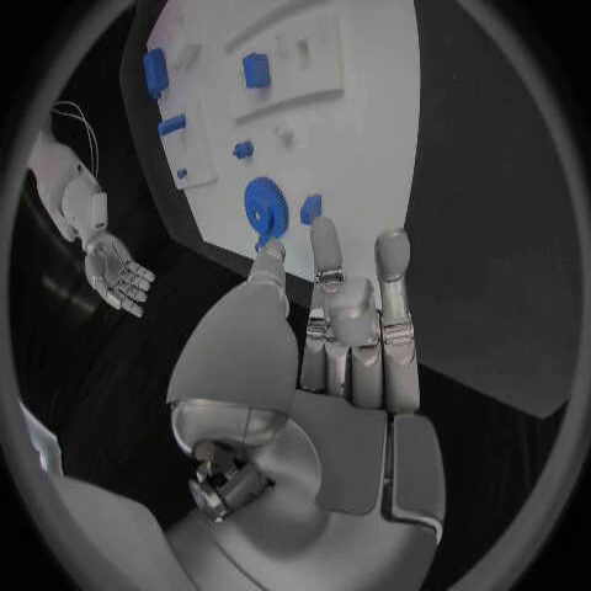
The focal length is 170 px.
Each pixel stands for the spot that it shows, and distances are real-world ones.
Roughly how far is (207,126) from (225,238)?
15.0 cm

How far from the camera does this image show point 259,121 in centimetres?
12.6

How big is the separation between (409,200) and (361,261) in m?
0.07

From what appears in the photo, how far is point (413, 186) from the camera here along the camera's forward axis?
0.10 m

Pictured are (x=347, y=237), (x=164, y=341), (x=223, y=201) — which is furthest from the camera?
(x=164, y=341)

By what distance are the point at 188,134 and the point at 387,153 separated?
246mm

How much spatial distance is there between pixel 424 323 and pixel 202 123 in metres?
0.33

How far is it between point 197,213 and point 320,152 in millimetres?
265

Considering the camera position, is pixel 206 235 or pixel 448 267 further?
pixel 206 235

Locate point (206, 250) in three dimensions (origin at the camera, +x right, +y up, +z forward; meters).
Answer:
(-0.210, 0.081, 0.344)

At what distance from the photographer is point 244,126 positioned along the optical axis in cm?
13.6

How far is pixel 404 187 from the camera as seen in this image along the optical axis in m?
0.10

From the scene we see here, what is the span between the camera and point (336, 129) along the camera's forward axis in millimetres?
103

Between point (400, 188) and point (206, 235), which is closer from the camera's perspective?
point (400, 188)

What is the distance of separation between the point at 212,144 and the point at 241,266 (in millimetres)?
176

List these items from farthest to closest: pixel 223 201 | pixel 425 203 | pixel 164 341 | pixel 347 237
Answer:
pixel 164 341
pixel 223 201
pixel 347 237
pixel 425 203

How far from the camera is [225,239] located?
0.27m

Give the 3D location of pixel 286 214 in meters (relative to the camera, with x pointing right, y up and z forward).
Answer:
(-0.014, 0.068, 0.171)

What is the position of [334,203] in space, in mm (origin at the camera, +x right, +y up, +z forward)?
(31, 66, 142)

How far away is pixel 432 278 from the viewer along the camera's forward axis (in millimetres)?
127

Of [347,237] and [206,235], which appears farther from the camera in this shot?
[206,235]

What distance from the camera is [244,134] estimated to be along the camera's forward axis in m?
0.14

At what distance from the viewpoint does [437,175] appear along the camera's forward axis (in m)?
0.08
